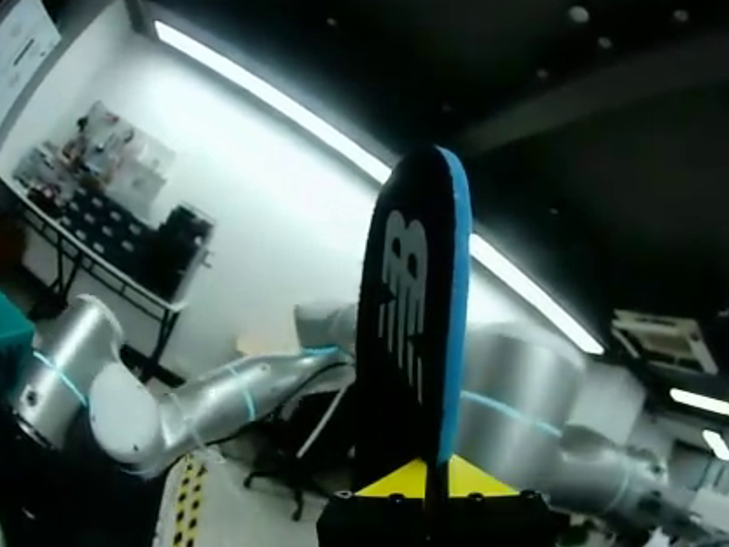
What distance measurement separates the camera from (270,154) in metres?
3.020

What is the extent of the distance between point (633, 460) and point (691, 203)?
2.754 m

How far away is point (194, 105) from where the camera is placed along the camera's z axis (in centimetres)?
280.1

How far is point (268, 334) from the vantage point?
9.826 ft

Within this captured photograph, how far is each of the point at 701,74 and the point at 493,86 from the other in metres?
1.630

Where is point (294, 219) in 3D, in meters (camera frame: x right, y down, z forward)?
(-0.599, -0.461, 3.076)

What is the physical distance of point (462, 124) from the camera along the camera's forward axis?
2.801 m

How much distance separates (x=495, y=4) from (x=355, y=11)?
1233 millimetres

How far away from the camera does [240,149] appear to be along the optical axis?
2.933 meters

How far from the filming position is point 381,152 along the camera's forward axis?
2940 mm

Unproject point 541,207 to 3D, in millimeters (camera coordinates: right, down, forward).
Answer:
(1751, -719, 3404)

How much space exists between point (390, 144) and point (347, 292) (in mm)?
1336

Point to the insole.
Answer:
(413, 311)

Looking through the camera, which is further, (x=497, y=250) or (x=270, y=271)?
(x=497, y=250)

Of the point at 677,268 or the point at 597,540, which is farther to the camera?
the point at 597,540

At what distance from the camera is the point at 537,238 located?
3.476 metres

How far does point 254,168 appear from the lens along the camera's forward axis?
2.975m
